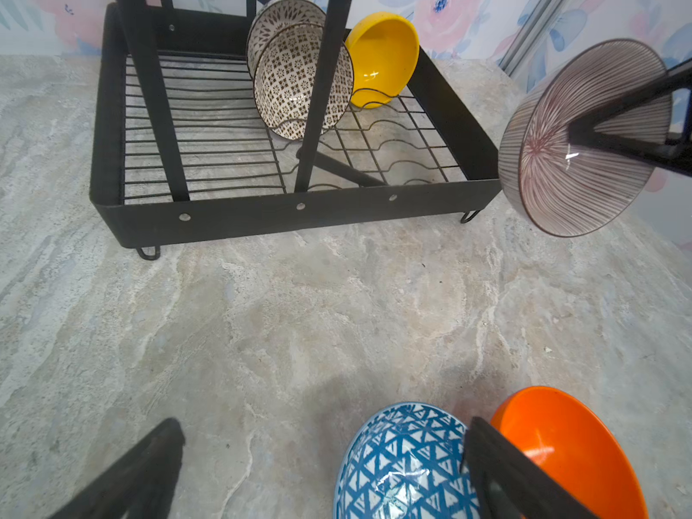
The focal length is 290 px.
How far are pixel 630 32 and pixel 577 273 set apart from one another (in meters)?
0.45

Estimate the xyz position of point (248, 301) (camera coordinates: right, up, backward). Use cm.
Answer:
(-9.2, -3.6, -26.3)

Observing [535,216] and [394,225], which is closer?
[535,216]

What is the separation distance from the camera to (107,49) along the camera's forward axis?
0.27m

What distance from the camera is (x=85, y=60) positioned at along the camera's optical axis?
35.1cm

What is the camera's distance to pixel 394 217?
327mm

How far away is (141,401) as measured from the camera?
0.666 ft

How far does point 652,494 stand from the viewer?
11.33 inches

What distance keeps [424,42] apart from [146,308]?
0.64 m

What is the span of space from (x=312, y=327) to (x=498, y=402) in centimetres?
19.0

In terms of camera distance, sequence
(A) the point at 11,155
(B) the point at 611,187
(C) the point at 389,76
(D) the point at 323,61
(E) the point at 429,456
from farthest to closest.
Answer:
1. (C) the point at 389,76
2. (A) the point at 11,155
3. (B) the point at 611,187
4. (E) the point at 429,456
5. (D) the point at 323,61

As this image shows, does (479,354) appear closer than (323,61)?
No

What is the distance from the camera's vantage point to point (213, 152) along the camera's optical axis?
334 millimetres

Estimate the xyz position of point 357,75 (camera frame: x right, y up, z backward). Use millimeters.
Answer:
(14, 252, -433)

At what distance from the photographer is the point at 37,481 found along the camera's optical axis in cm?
16.7

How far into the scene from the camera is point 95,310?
222 millimetres

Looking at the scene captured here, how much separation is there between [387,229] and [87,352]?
0.30m
